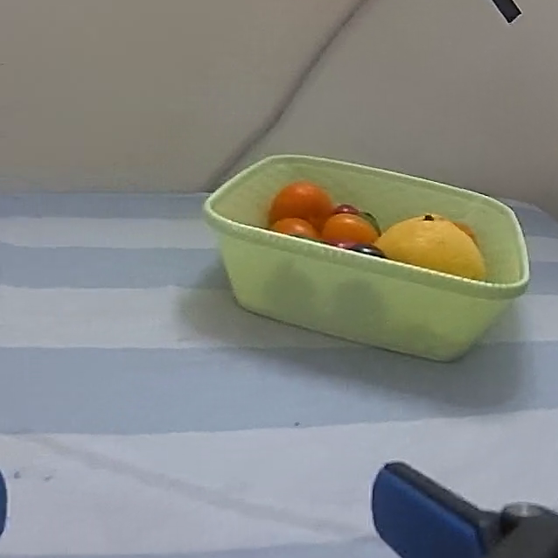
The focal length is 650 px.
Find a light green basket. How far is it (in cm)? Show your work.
Position in the image: (324, 289)
Opposite edges: (205, 216), (523, 292)
Apparent size = sqrt((523 - 205)^2 + (292 - 216)^2) = 327 px
Real size: about 16.1 cm
Distance = focal length * real size / apparent size = 650 * 16.1 / 327 = 32.0 cm
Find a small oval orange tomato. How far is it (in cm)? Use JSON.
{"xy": [345, 226], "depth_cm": 39.1}
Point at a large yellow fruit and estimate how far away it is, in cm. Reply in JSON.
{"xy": [432, 242], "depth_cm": 31.4}
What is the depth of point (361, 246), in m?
0.352
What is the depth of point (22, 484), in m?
0.230
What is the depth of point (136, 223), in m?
0.461
